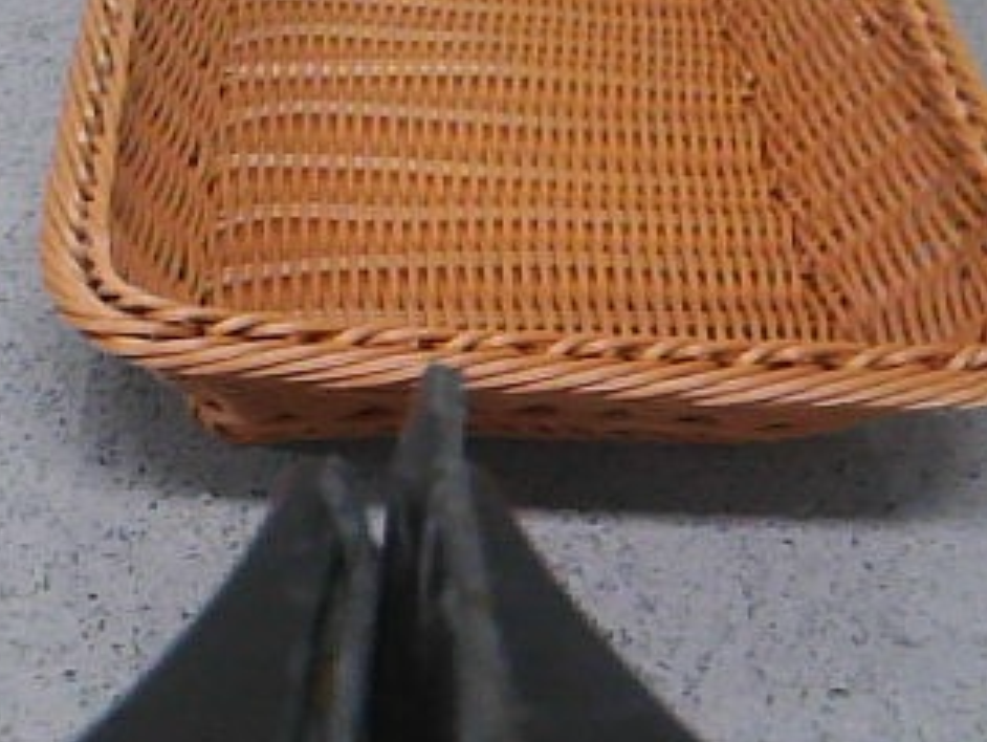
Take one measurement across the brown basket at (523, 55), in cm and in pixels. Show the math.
Physical size ≈ 24.2 cm
Edge pixels: (80, 55), (966, 55)
Size in pixels = 966 - 80 = 886 px
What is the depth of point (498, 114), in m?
0.476
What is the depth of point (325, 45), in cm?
49.6
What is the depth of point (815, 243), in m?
0.441
